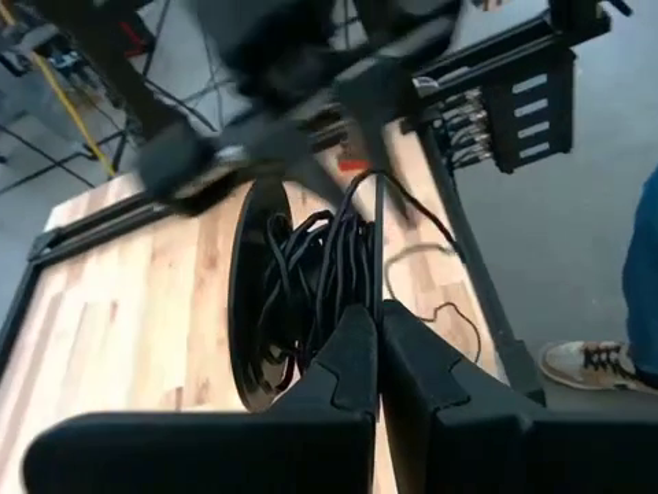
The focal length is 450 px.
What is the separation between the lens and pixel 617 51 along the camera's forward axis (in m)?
1.57

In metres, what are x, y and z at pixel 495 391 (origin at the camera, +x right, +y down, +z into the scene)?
(0.024, 0.021, 0.064)

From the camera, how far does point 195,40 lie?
10.262 ft

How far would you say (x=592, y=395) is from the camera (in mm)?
1017

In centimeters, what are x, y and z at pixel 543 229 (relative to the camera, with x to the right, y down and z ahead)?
(63.1, -5.0, 129.7)

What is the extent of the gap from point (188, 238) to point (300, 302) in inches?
24.23

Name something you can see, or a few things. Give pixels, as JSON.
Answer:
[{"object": "round black disc", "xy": [248, 291]}, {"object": "wire", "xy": [350, 261]}]

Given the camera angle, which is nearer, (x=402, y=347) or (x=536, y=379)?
(x=402, y=347)

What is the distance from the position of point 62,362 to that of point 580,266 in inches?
47.58

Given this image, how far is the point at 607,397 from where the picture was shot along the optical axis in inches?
39.45

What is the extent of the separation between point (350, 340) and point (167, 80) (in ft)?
10.59

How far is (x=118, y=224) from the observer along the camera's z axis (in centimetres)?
78.7

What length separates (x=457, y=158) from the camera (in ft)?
2.42

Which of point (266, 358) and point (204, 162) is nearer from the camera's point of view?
point (266, 358)

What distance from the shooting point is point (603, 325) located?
1079 millimetres

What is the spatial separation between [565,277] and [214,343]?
1006 mm

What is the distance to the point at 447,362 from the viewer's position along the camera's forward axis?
0.07 meters
